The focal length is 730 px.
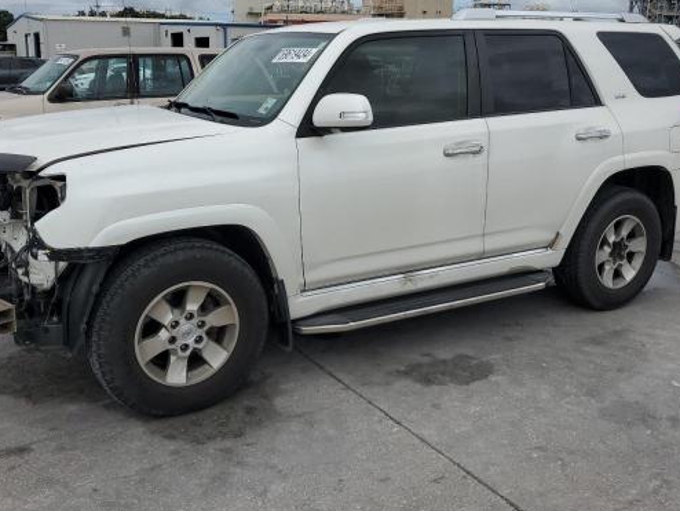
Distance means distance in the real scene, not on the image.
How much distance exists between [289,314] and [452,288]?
1103 millimetres

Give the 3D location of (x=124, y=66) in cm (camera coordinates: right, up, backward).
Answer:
(-263, 230, -877)

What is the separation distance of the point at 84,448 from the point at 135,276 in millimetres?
814

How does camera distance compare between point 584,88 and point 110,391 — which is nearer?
point 110,391

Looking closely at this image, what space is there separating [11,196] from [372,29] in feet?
6.86

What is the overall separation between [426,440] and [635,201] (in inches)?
99.3

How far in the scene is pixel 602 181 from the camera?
4.76 m

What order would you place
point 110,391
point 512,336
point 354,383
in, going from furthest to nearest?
point 512,336 → point 354,383 → point 110,391

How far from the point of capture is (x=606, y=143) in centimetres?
471

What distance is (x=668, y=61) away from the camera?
5190 millimetres

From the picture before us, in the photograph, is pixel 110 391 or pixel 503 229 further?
pixel 503 229

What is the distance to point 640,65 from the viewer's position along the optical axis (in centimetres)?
503

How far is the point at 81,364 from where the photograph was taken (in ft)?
13.8

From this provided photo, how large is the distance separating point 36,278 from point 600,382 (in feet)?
9.78

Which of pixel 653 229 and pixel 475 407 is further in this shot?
pixel 653 229

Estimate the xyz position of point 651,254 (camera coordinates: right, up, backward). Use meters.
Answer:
(2.19, 0.01, -5.18)

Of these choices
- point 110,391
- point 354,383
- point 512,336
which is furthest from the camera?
point 512,336

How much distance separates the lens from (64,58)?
29.8ft

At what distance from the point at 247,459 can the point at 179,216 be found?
3.68 feet

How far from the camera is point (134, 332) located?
3.32 metres

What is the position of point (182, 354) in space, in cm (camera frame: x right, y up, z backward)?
(-76, -48, -352)

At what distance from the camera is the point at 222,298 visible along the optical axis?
354 cm

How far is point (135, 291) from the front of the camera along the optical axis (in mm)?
3272
